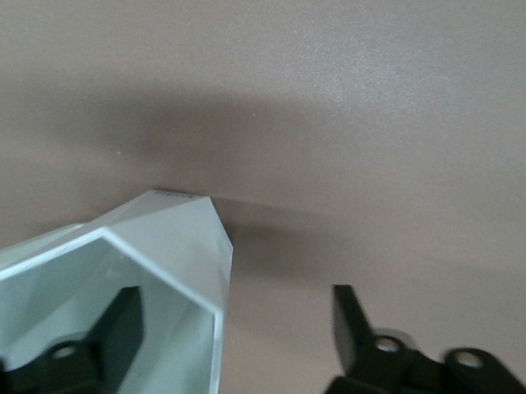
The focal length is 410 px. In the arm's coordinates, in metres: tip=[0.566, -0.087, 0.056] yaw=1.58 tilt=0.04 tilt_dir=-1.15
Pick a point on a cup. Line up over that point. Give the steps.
Cup: at (172, 239)
Where the gripper would land: (237, 300)
Gap right in the image ≈ -0.022 m
Gap up in the image ≈ 0.032 m
Image right, in the arm's axes = (cos(yaw), sin(yaw)) = (cos(1.58), sin(1.58)) = (-0.009, 1.000)
Image up, in the arm's axes = (-sin(yaw), cos(yaw)) = (-1.000, -0.009)
Move = gap right * image right + gap up * image up = -0.022 * (-0.009, 1.000) + 0.032 * (-1.000, -0.009) = (-0.032, -0.022) m
New position = tip + move = (0.566, -0.087) + (-0.032, -0.022) = (0.534, -0.109) m
Distance to move = sqrt((-0.032)^2 + (-0.022)^2) = 0.039 m
Lined up before moving (within 0.02 m)? 0.039 >= 0.02, so no
